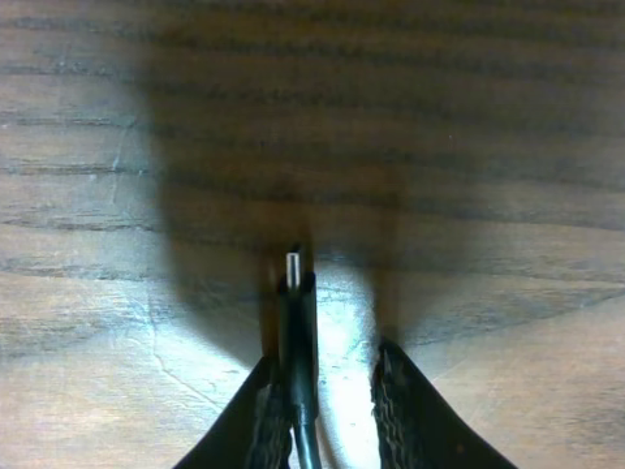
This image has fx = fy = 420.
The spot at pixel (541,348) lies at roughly 0.10 metres from the camera.
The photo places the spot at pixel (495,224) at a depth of 0.08 metres.
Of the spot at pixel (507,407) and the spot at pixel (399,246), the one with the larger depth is the spot at pixel (507,407).
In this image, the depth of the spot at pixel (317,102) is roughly 0.07 metres.
